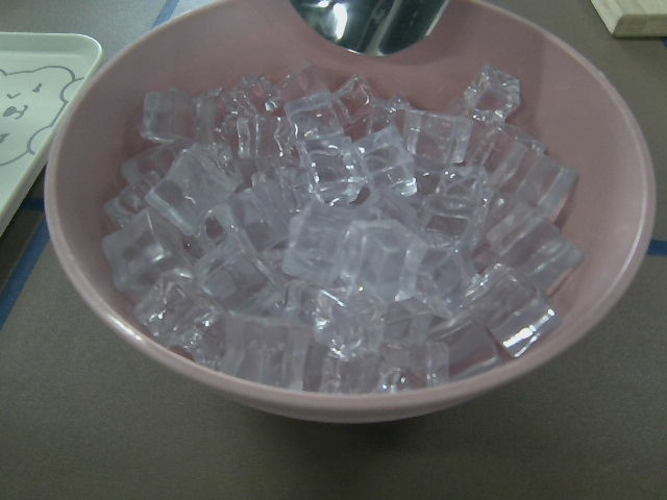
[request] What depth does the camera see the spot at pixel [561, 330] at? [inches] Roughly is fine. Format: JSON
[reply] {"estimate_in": 5}
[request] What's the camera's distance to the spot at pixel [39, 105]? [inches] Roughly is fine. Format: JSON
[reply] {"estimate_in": 13}
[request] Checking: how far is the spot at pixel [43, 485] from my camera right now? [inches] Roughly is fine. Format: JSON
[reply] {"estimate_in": 8}
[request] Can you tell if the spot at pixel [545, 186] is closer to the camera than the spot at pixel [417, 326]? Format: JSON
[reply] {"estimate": false}
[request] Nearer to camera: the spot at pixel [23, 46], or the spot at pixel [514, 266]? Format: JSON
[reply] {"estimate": "spot at pixel [514, 266]"}
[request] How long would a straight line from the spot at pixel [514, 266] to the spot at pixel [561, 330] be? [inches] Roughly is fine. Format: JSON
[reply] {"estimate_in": 2}
